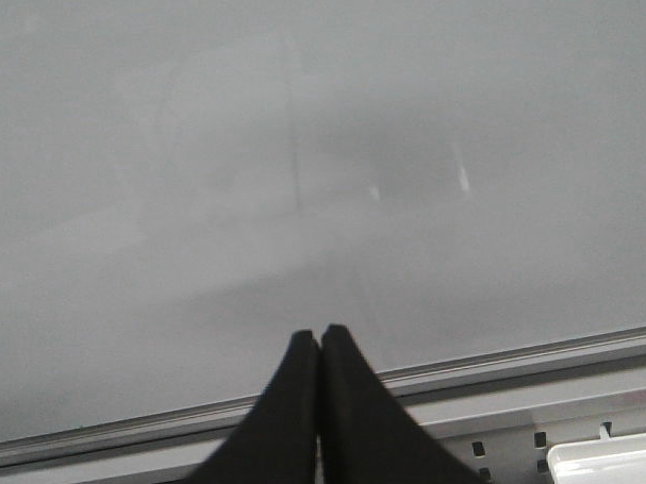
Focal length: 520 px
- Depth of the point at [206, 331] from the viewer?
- 27.6 cm
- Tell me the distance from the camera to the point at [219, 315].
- 26.9 cm
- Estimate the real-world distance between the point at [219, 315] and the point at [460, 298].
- 12.5 cm
